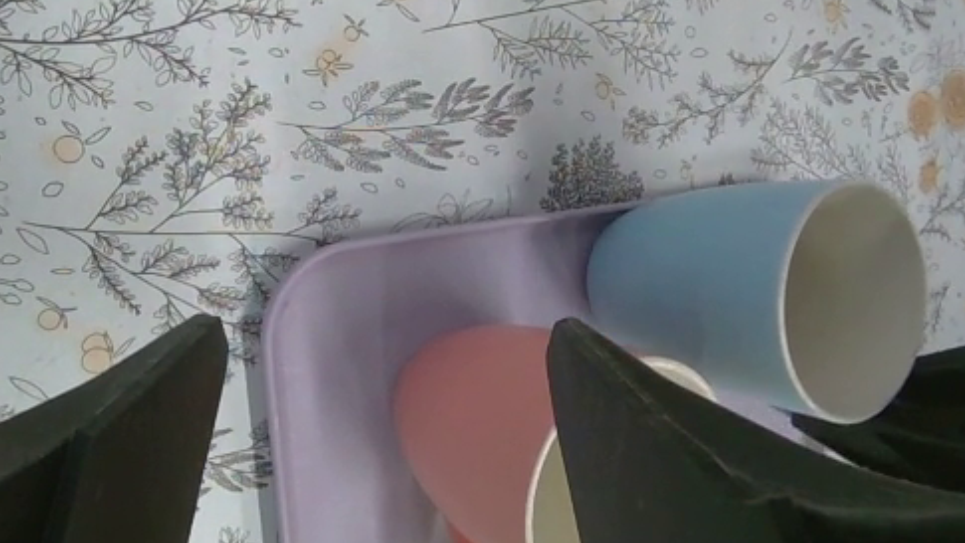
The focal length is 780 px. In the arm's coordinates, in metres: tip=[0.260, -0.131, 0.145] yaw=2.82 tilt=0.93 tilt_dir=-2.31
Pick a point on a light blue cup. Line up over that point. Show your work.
Light blue cup: pixel (691, 299)
Spot straight below the gripper: (204, 267)
Gap right in the picture ≈ 0.155 m
Gap up in the picture ≈ -0.013 m
Picture right, in the arm's axes = (cos(yaw), sin(yaw)) = (cos(2.82), sin(2.82)) = (-0.949, 0.316)
Picture up, in the arm's axes = (-sin(yaw), cos(yaw)) = (-0.316, -0.949)
Move = gap right * picture right + gap up * picture up = 0.155 * (-0.949, 0.316) + (-0.013) * (-0.316, -0.949) = (-0.143, 0.061) m
Target = tip + move = (0.260, -0.131) + (-0.143, 0.061) = (0.117, -0.070) m
Distance to move = sqrt((-0.143)^2 + 0.061^2) = 0.155 m
Lined up before moving (within 0.02 m)? 0.155 >= 0.02, so no
